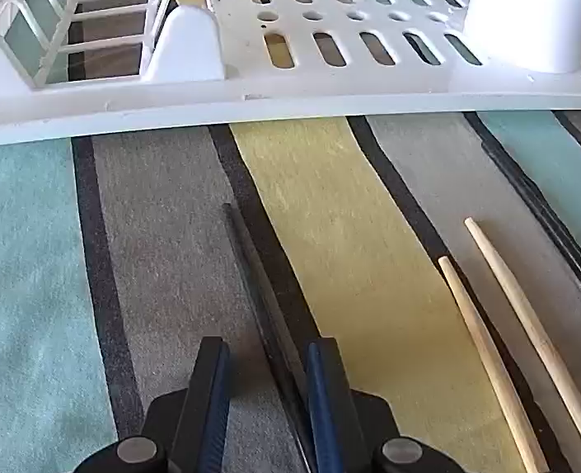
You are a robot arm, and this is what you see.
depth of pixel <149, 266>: 14.7 cm
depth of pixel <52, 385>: 12.1 cm
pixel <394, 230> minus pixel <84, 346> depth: 3.4 cm
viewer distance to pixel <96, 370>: 12.5 cm
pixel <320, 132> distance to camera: 18.9 cm
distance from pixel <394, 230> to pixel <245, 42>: 11.1 cm
